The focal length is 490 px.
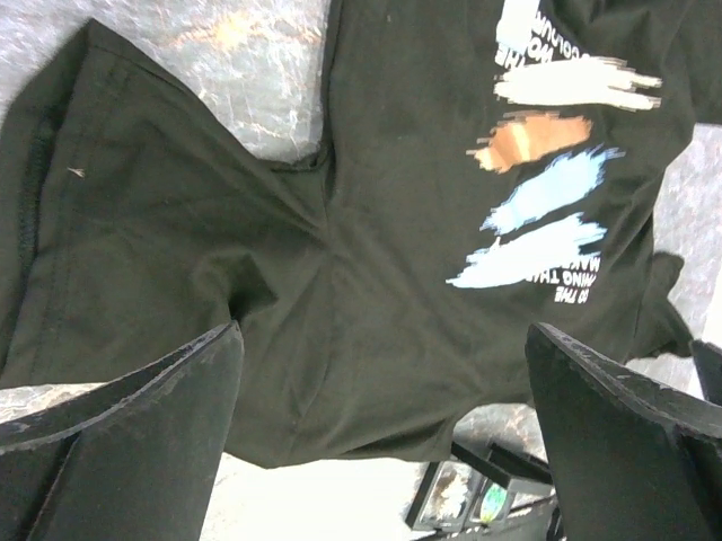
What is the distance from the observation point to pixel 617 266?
0.528m

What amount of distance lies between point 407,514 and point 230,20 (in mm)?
379

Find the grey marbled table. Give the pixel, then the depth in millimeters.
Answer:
(185, 58), 239 millimeters

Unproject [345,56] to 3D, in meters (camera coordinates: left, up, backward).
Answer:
(0.008, 0.123, -0.282)

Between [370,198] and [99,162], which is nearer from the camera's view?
[99,162]

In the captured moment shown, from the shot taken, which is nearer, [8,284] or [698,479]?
[698,479]

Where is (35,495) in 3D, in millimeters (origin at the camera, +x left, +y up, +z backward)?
(41, -28, -64)

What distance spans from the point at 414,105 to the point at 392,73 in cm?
2.6

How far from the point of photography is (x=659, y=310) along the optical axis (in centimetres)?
60.5

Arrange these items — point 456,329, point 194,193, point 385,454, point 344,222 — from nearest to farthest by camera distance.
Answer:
point 194,193 < point 344,222 < point 385,454 < point 456,329

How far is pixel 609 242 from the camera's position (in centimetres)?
50.3

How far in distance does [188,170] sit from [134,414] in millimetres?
177

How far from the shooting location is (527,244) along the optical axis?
42.4 centimetres

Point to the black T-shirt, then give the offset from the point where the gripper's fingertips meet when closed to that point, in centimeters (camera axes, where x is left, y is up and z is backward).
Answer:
(354,227), offset (1.1, 4.6, -16.1)

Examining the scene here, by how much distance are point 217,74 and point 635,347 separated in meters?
0.564

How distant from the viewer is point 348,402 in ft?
1.077

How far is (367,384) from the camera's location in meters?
0.338

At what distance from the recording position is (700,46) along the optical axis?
16.44 inches

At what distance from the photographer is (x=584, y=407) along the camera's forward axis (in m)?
0.102
